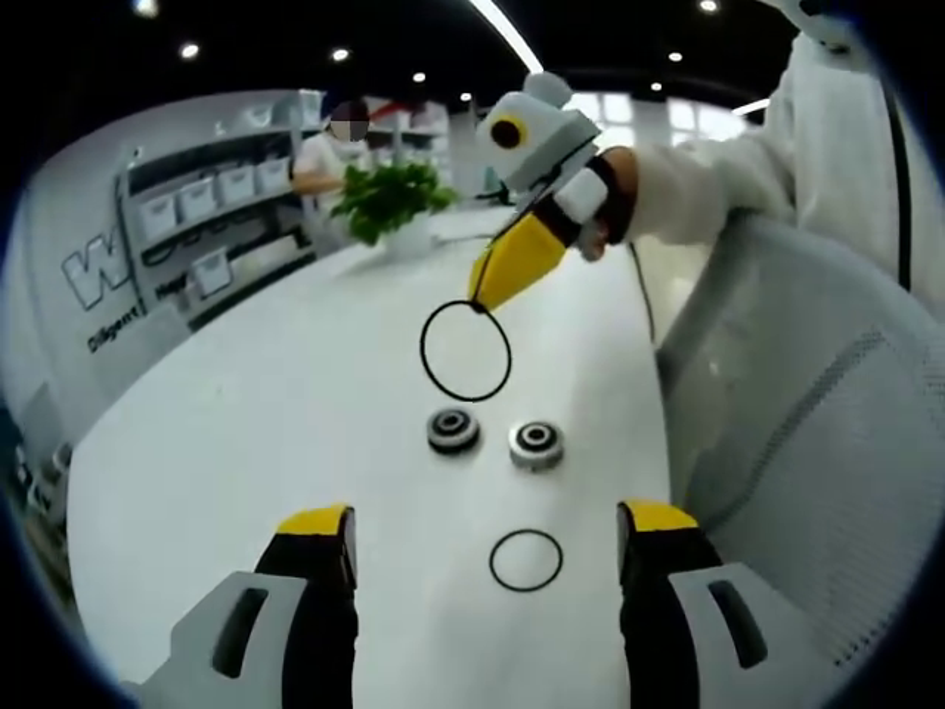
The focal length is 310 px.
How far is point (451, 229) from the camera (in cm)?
118.8
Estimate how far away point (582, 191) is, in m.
0.14
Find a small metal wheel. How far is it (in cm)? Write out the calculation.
Position in the image: (451, 429)
Edges: (427, 432), (479, 432)
Span in the image = 479 - 427 = 52 px
True span ≈ 4.1 cm
Distance from the camera = focal length · true span / span in the image = 310 · 4.1 / 52 = 24.4 cm
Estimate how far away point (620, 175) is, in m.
0.18
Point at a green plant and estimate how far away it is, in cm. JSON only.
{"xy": [381, 200], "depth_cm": 71.5}
